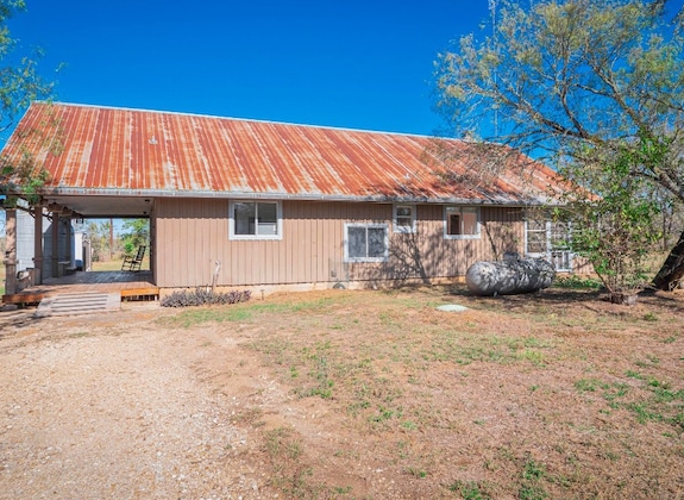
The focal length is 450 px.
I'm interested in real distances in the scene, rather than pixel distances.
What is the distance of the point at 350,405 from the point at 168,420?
1.69m

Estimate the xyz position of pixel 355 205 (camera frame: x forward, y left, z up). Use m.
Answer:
(13.04, -0.38, 1.31)

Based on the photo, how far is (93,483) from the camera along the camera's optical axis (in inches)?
120

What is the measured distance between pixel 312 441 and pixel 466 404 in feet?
5.02

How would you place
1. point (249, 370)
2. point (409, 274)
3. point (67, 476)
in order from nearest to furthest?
point (67, 476) < point (249, 370) < point (409, 274)

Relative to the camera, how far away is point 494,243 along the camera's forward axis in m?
14.7

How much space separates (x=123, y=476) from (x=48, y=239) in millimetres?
14529

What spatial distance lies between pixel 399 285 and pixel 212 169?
20.9ft

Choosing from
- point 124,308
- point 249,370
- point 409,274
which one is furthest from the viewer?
point 409,274

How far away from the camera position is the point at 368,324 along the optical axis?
8.01 meters

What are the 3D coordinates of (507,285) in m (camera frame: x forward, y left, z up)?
(11.42, -4.20, -0.89)

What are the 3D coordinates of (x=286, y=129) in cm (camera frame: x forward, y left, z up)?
(1677, 212, 458)

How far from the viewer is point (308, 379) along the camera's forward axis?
201 inches

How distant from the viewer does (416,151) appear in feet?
56.5

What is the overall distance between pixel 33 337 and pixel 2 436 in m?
4.52

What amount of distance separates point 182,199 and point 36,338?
15.6ft

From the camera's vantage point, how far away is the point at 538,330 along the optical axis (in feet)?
23.7

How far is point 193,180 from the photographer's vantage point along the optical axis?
37.2 ft

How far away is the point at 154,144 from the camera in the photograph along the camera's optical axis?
1313cm

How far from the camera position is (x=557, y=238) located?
32.4 feet

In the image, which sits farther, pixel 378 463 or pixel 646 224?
pixel 646 224

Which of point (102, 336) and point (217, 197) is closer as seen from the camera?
point (102, 336)

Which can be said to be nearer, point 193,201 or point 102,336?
point 102,336
